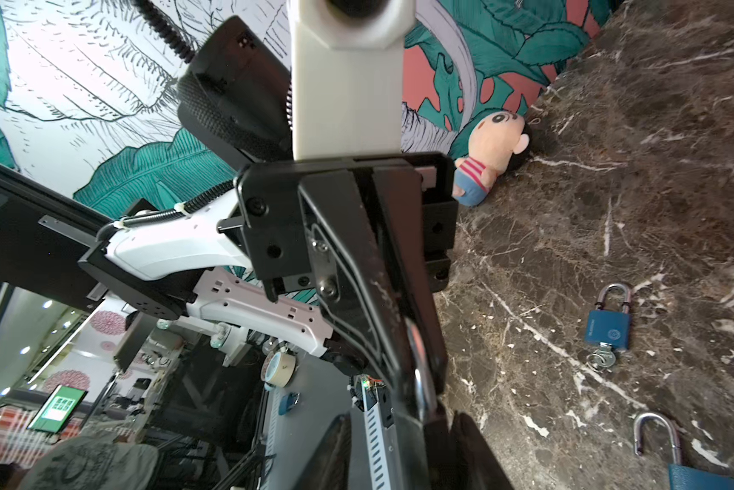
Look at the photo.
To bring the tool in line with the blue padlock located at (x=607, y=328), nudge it right.
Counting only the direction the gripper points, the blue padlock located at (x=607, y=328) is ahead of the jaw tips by 17.9cm.
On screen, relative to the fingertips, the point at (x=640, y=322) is higher.
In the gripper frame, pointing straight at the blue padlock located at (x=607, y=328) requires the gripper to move down.
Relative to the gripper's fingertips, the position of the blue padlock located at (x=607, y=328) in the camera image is higher.
